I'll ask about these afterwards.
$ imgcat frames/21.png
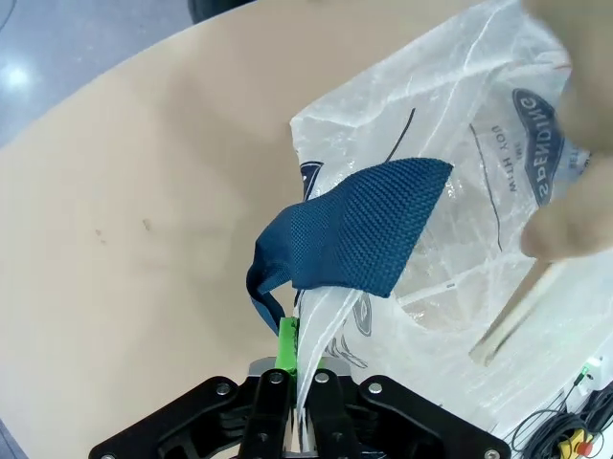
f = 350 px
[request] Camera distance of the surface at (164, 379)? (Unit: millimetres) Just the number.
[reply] 339
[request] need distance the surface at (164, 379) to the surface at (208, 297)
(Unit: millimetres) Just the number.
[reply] 109
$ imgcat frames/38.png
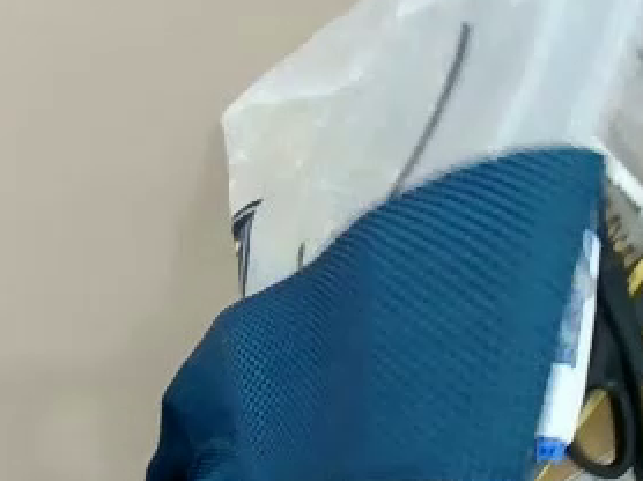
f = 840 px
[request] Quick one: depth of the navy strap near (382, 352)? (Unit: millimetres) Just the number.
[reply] 106
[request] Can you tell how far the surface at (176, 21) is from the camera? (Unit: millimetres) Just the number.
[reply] 394
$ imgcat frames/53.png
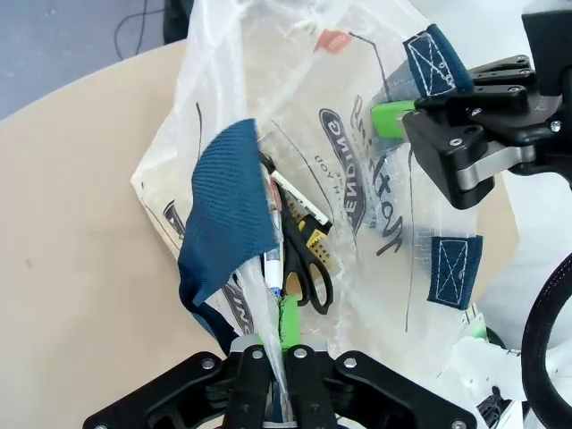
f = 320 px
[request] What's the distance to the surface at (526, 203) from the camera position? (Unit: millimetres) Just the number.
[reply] 1052
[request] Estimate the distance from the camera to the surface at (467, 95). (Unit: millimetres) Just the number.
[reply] 117
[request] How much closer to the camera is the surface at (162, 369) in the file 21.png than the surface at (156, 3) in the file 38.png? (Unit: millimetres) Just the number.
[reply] 55
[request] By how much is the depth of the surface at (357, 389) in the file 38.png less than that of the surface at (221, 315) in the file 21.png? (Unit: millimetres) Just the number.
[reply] 243
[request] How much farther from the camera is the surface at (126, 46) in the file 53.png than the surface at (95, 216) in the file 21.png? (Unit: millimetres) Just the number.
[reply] 844
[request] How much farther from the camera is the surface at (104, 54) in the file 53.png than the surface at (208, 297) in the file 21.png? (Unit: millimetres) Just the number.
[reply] 791
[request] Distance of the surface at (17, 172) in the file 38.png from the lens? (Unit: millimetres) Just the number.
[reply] 370
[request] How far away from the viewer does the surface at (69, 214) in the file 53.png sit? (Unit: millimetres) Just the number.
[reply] 323
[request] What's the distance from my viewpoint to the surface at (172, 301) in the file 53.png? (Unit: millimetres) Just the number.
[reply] 357
